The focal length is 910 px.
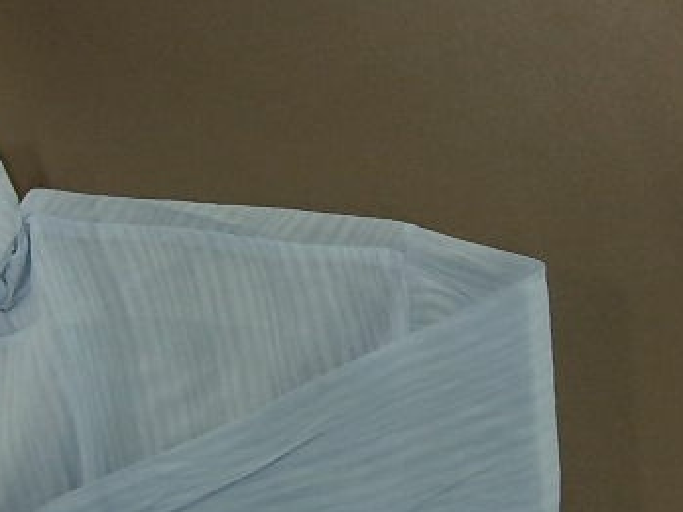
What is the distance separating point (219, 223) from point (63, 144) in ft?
0.232

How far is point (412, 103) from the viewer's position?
0.322 metres

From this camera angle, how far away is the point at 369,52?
328 millimetres

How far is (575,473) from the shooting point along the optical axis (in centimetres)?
29.1

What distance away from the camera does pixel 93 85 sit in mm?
350

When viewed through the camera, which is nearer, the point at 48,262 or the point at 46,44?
the point at 48,262

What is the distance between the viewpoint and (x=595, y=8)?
31.2cm

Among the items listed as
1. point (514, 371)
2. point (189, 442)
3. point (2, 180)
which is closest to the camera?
point (514, 371)

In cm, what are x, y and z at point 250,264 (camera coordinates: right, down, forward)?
(-3.2, 0.3, 32.4)

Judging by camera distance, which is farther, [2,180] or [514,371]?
[2,180]

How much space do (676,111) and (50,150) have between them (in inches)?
8.93

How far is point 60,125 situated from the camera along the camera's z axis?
351mm

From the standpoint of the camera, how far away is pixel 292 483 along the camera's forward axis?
1.008 ft

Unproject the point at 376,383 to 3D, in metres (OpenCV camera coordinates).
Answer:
(0.012, 0.043, 0.304)

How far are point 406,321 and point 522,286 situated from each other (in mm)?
43

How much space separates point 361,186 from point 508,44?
0.231 ft

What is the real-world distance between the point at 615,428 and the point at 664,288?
0.048 metres

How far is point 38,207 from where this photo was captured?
0.337 meters

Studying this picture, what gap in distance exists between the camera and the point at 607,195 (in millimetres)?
302

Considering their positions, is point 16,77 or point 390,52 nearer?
point 390,52

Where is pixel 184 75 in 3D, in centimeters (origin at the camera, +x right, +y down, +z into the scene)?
(-5.8, -6.7, 34.2)

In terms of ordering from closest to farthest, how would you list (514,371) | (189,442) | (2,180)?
(514,371) < (189,442) < (2,180)

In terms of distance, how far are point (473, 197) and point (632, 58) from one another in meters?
0.070
